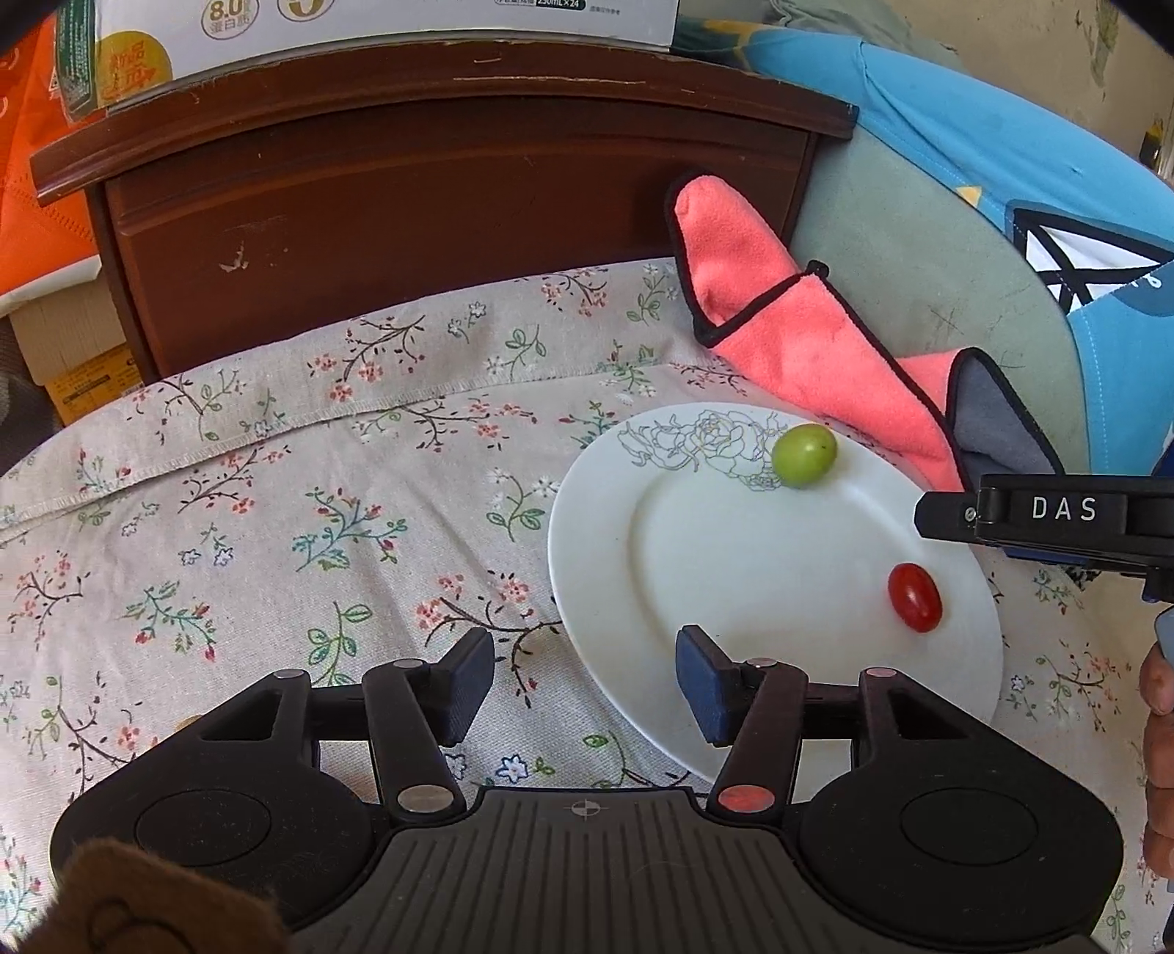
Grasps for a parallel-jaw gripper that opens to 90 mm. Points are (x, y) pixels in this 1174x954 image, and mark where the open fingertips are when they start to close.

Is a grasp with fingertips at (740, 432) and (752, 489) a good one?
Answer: No

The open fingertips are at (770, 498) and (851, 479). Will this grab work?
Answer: No

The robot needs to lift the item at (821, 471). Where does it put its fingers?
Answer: [[774, 423], [804, 517]]

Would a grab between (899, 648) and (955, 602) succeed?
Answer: No

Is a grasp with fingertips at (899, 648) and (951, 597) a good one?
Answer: No

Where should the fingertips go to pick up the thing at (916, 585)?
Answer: [[883, 618], [936, 585]]

